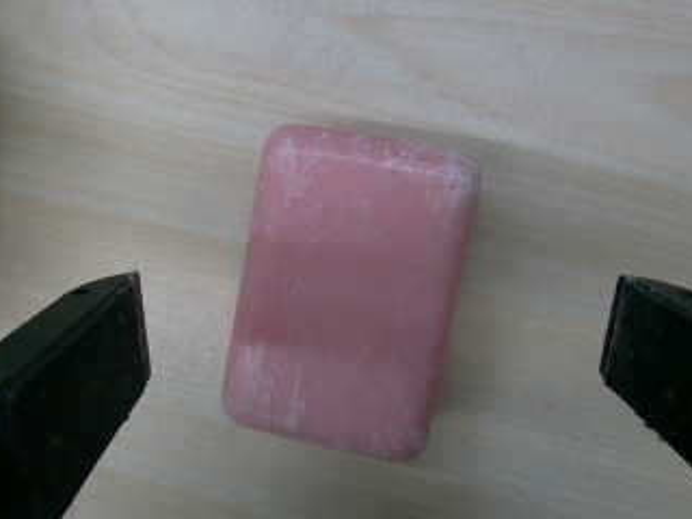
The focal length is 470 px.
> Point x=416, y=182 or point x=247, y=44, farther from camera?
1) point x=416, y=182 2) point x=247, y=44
2) point x=247, y=44
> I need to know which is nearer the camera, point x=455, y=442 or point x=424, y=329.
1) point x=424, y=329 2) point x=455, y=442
1) point x=424, y=329
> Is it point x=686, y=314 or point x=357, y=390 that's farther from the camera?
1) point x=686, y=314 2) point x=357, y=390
2) point x=357, y=390
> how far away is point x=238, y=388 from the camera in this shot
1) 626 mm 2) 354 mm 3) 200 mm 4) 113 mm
4) 113 mm
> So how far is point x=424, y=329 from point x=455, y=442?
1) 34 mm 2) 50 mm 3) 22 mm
2) 50 mm
